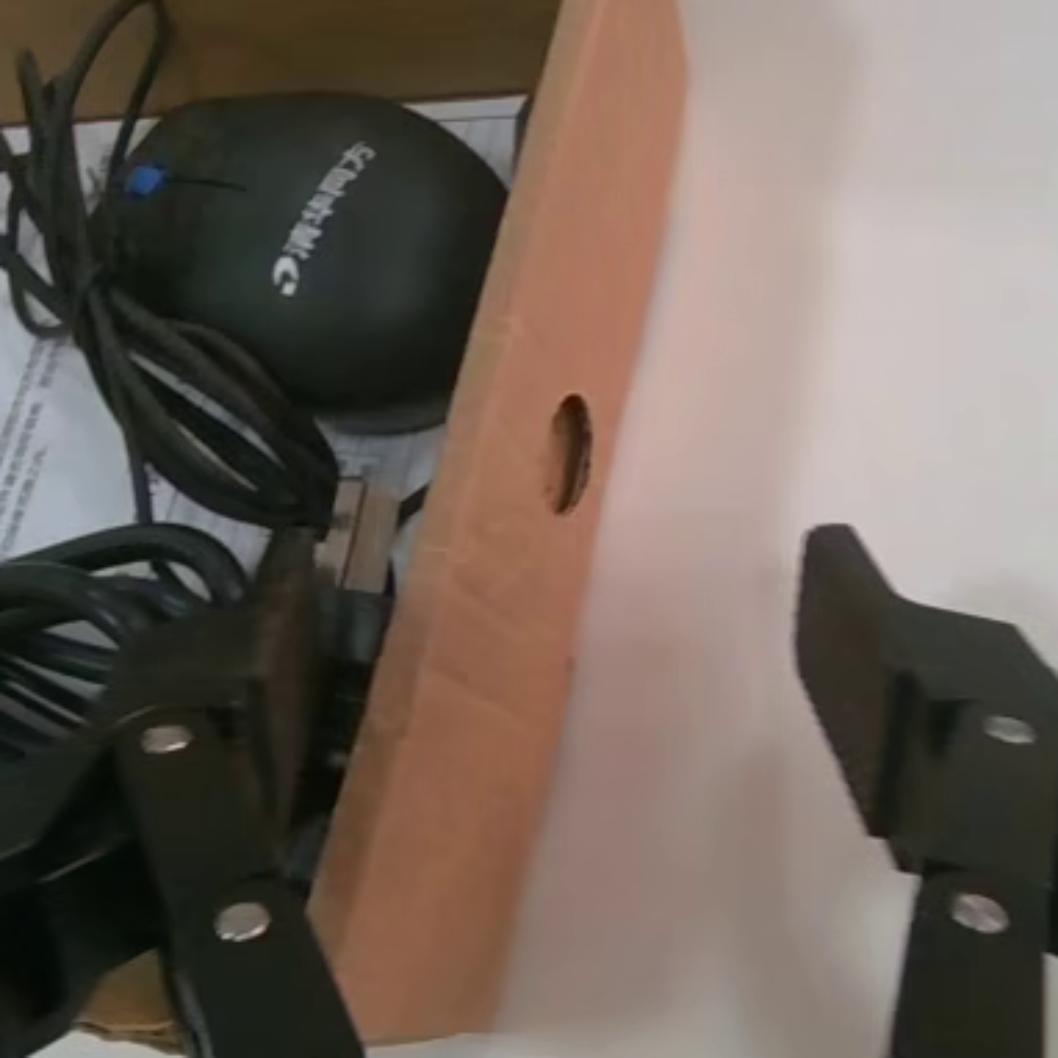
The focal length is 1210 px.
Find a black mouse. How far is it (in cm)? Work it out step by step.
Location: (306, 206)
Endpoints: (246, 347), (403, 106)
Size in the image = √((403 − 246)² + (347 − 106)²) = 288 px
Physical size ≈ 5.0 cm
Distance from the camera = focal length × physical size ÷ size in the image = 1210 × 5.0 ÷ 288 = 21.0 cm
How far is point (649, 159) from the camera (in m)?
0.208
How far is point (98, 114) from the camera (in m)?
0.279
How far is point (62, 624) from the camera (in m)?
0.200
